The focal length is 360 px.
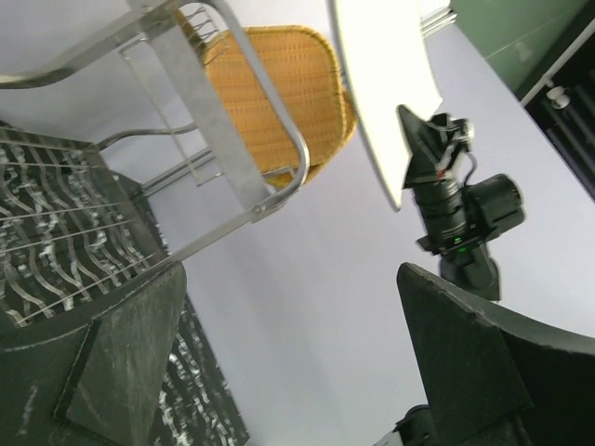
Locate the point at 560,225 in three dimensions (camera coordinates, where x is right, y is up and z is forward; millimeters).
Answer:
(586, 2, 804)

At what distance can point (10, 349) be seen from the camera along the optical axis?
0.198ft

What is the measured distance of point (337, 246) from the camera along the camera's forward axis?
0.90m

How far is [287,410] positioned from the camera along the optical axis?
0.86 m

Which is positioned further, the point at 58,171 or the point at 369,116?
the point at 58,171

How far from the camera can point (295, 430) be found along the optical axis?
850 mm

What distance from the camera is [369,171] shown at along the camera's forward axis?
919 mm

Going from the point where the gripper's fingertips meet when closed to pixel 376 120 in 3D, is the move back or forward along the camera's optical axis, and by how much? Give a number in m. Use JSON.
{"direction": "forward", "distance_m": 0.159}

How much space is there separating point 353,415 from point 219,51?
795 mm

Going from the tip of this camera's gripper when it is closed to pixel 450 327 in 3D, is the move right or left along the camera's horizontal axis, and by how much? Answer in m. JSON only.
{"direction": "right", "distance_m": 0.044}

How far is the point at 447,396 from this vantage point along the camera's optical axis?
103 millimetres

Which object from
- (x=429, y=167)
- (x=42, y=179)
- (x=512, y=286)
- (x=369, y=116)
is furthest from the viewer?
(x=512, y=286)

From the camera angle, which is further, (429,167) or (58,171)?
(58,171)

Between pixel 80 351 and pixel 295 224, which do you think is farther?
pixel 295 224

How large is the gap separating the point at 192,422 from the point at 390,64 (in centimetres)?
67.3

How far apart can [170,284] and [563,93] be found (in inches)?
106.91

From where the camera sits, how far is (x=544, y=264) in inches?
31.32

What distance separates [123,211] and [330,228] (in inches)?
18.59

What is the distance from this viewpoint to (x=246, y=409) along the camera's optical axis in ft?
2.87

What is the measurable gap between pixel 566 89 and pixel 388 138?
8.000 ft

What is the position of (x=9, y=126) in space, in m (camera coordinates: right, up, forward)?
(-0.497, 0.171, 0.616)

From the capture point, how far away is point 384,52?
1.095 ft

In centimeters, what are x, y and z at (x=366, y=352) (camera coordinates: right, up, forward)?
(16.0, -29.8, 85.2)

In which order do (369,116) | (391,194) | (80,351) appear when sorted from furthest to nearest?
(391,194), (369,116), (80,351)

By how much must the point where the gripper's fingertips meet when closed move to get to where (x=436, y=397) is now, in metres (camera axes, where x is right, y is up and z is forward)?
(0.044, -0.033, -0.038)

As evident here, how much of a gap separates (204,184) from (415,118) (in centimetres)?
70.5

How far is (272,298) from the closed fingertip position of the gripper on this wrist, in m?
0.78
